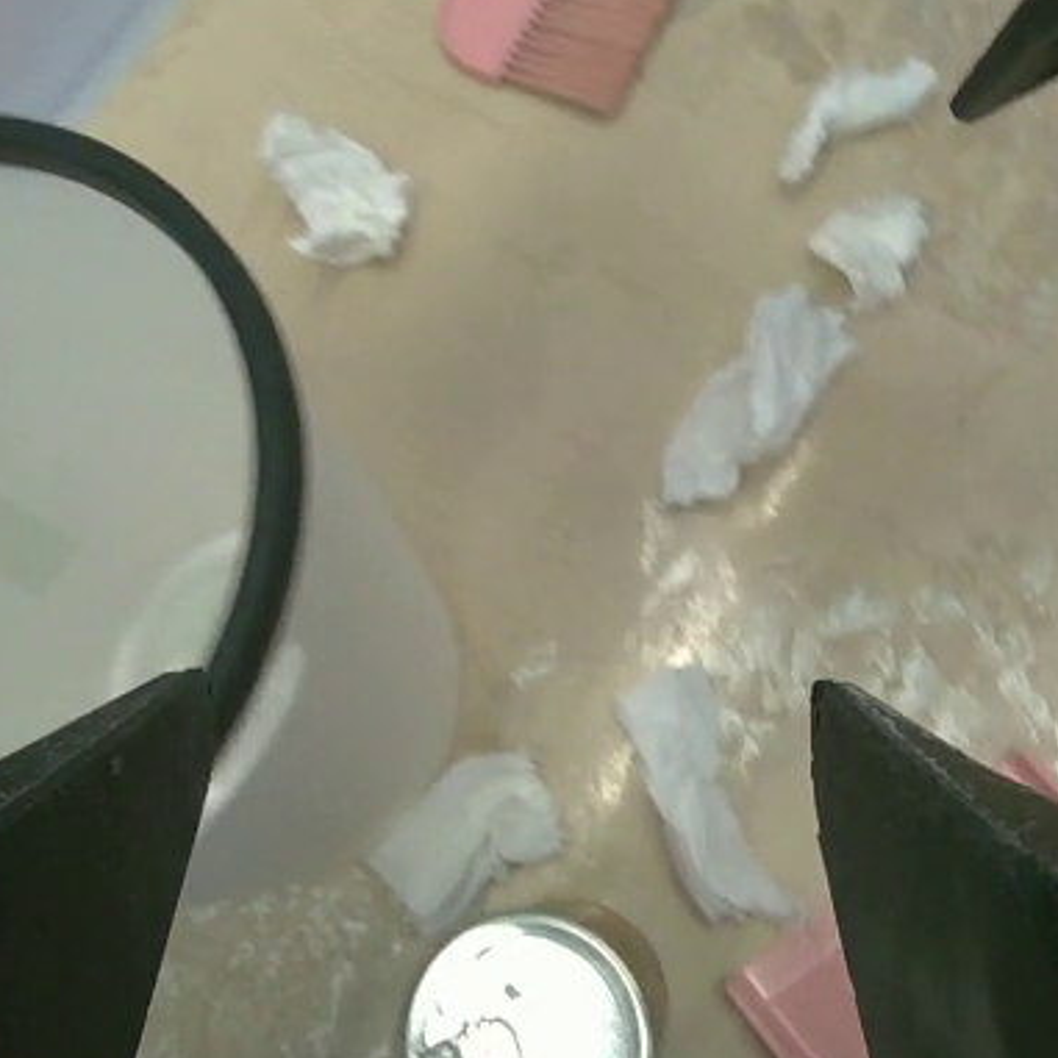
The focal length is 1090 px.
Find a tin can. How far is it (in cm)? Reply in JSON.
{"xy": [537, 1009], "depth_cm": 31.0}
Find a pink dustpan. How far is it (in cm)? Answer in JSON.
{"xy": [798, 989], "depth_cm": 39.8}
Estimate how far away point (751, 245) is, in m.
0.494
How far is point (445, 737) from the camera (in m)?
0.430
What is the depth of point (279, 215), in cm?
53.2
